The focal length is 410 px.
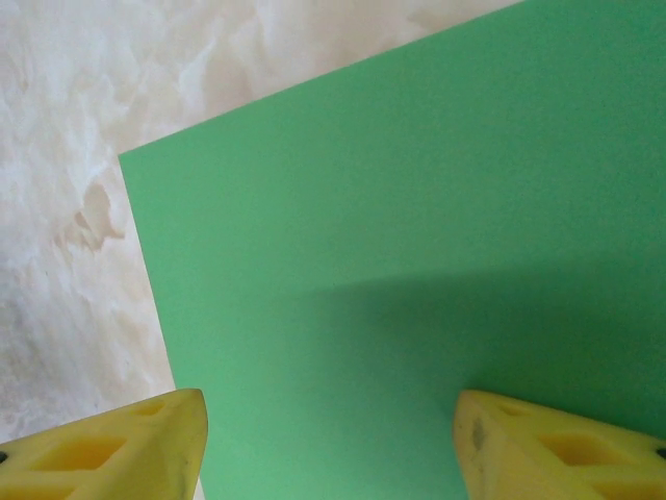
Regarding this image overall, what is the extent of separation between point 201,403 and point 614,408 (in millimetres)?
81

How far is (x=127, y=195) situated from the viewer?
0.160 m

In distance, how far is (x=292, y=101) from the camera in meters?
0.098

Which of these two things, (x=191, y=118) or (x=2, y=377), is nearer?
(x=191, y=118)

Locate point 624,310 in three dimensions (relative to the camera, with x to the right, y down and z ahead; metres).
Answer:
(0.049, 0.009, 0.068)

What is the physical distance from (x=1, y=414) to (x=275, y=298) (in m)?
0.482

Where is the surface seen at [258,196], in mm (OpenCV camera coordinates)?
(-21, -16, 113)

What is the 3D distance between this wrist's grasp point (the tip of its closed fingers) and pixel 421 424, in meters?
0.022

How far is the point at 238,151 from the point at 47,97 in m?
0.131

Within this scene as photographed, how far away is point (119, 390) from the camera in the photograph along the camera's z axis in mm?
214

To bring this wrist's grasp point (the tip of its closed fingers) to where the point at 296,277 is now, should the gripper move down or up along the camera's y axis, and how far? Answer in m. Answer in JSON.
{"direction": "up", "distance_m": 0.029}

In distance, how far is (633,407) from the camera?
0.070 m

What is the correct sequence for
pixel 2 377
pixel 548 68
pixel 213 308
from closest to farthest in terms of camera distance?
1. pixel 548 68
2. pixel 213 308
3. pixel 2 377

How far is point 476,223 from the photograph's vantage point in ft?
0.259

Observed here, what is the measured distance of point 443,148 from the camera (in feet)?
0.260

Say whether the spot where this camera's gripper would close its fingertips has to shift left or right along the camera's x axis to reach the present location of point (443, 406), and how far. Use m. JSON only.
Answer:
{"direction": "right", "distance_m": 0.025}

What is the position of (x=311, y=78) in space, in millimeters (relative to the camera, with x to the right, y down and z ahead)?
(-5, -41, 95)

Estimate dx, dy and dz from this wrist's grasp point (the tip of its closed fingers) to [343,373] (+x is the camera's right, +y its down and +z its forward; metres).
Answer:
(0.002, -0.003, 0.017)

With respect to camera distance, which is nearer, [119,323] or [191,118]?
[191,118]

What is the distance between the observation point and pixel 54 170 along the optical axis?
0.647 ft

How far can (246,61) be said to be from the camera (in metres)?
0.106

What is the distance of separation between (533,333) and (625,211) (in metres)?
0.027

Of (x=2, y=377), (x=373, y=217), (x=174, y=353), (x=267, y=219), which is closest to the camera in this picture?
(x=373, y=217)

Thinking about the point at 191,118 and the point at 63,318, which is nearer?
the point at 191,118

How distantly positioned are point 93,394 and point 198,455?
7.58 inches

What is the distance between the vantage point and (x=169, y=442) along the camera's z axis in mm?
74
